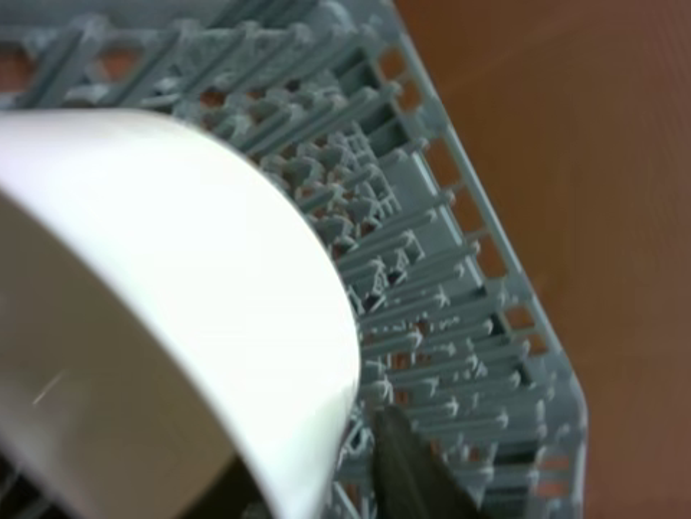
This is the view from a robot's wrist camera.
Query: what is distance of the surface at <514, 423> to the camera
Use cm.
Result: ~48.6cm.
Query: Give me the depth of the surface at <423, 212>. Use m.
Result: ~0.472m.
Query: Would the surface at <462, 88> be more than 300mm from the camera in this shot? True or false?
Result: True.
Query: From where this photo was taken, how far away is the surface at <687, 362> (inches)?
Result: ~20.2in.
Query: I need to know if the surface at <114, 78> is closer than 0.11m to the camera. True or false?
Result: False.
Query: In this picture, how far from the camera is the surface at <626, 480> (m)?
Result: ~0.569m.
